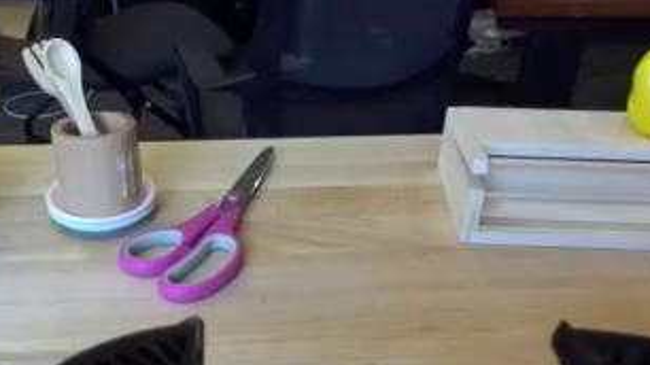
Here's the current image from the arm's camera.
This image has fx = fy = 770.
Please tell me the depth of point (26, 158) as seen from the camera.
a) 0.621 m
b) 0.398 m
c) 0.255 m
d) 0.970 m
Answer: a
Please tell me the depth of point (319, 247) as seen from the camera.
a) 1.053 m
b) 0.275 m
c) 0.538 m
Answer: c
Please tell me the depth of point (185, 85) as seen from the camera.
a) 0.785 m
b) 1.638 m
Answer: b
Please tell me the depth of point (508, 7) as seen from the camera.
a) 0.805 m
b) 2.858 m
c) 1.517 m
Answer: c
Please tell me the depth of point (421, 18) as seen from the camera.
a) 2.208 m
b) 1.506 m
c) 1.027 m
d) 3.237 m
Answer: b
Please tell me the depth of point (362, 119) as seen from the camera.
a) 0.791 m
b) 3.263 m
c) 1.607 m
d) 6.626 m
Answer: c
